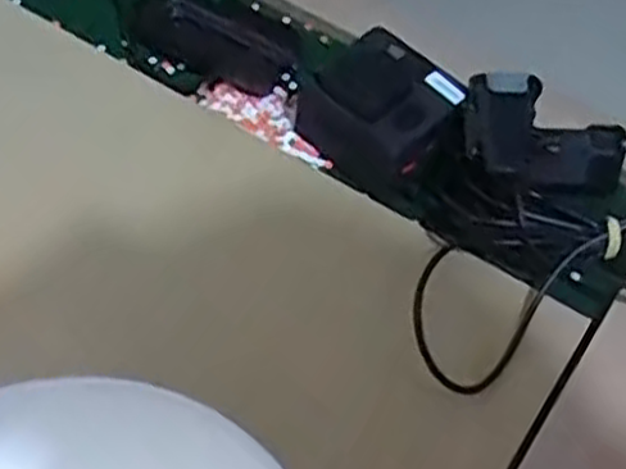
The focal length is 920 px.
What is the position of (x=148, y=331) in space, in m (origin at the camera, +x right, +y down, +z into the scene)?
(-0.106, 0.062, 0.599)

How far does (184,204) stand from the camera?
566 millimetres

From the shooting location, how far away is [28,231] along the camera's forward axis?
23.29 inches

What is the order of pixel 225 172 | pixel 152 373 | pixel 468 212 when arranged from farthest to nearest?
pixel 152 373 > pixel 225 172 > pixel 468 212

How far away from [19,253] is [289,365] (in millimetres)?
186

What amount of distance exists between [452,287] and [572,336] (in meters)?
0.066

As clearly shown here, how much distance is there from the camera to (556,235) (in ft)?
1.559

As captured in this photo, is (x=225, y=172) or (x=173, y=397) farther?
(x=225, y=172)

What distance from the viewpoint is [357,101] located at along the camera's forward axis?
0.506 meters

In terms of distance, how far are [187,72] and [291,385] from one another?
0.209 m

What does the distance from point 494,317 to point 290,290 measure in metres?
0.136

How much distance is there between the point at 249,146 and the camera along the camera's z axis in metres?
0.543

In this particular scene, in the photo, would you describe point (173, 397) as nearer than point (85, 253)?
Yes

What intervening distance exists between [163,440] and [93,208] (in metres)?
0.306

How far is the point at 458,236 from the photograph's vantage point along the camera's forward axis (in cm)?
50.0

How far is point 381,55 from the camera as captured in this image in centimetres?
52.1

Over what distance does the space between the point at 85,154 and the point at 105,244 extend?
5.7 cm

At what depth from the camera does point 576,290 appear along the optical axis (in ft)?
1.621

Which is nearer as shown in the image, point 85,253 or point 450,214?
point 450,214

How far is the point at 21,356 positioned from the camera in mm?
602

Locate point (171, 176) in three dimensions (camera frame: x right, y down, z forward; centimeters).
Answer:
(-8.6, -3.6, 56.6)

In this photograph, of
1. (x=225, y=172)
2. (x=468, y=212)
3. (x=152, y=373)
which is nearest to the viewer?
(x=468, y=212)

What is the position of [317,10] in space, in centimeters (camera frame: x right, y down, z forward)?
(0.3, -14.9, 61.2)
